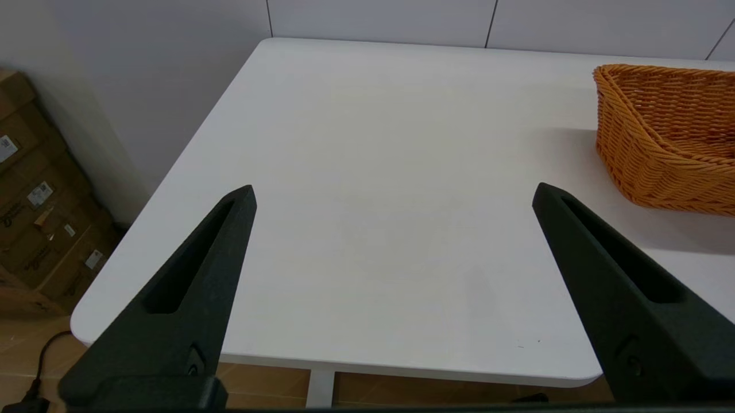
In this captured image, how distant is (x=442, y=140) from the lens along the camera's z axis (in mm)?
477

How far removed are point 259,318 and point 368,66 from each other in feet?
1.525

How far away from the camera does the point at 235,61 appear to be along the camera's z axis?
72.9 cm

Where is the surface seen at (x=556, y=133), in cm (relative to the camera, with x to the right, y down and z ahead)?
(24.8, -10.6, 50.0)

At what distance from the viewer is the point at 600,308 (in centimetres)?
8.8

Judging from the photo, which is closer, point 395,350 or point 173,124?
point 395,350

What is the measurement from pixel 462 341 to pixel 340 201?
0.185 m

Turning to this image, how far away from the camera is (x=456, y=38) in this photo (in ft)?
2.229

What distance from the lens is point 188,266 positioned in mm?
86

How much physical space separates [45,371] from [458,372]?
1.130 metres

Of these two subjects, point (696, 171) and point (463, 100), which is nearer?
point (696, 171)

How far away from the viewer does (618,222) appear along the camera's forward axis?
1.268ft

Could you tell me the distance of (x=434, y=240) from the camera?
0.361 m

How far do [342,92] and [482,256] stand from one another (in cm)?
33.8

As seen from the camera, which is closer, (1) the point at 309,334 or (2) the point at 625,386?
(2) the point at 625,386

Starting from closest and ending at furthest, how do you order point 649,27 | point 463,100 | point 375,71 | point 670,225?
point 670,225 → point 463,100 → point 375,71 → point 649,27

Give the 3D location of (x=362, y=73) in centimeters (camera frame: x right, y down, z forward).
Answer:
(-1.8, -22.4, 59.9)

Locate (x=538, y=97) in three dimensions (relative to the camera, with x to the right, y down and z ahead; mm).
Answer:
(256, -177, 569)

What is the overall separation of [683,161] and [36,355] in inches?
53.78

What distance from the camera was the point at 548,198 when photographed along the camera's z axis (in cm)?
11.5

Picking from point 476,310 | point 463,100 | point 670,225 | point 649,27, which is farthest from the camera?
point 649,27

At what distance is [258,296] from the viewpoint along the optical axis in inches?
12.22

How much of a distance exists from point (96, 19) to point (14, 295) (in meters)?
0.725
